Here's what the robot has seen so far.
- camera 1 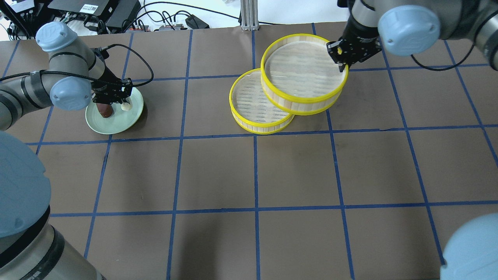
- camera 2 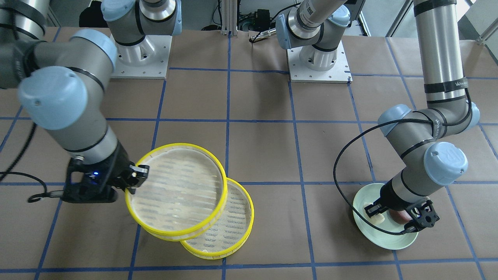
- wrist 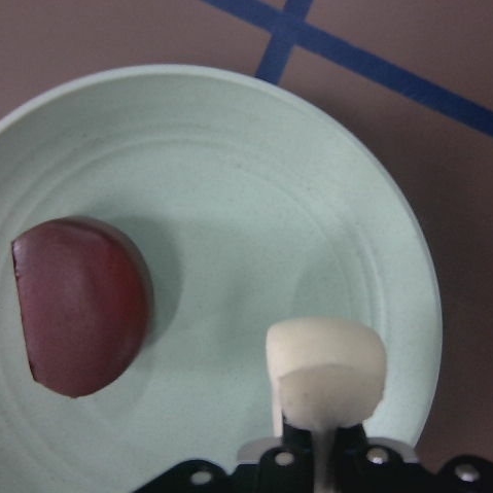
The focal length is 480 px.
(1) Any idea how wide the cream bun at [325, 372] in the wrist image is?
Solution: 0.036 m
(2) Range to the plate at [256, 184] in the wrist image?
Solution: 0.195 m
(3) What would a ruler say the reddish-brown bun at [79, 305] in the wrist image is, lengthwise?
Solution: 0.065 m
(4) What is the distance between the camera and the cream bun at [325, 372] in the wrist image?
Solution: 0.138 m
